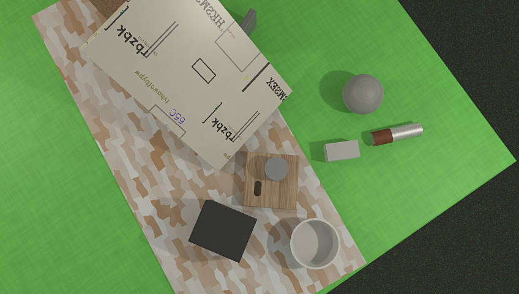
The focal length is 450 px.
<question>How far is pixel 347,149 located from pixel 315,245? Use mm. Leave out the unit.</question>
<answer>142</answer>
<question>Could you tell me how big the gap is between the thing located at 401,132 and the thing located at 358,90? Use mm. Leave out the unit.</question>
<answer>27</answer>
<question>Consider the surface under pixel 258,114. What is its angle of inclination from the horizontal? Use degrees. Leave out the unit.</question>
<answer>39</answer>
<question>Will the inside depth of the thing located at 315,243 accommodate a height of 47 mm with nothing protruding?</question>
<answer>No.</answer>
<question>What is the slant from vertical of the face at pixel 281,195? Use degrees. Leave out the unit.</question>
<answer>90</answer>
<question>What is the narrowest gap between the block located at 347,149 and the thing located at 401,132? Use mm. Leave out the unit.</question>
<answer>24</answer>
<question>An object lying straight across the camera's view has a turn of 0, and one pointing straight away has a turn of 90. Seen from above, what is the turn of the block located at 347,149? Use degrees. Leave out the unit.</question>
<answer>8</answer>
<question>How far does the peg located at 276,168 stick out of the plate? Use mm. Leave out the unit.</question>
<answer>24</answer>
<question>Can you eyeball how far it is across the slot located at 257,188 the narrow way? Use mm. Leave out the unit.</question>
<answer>10</answer>
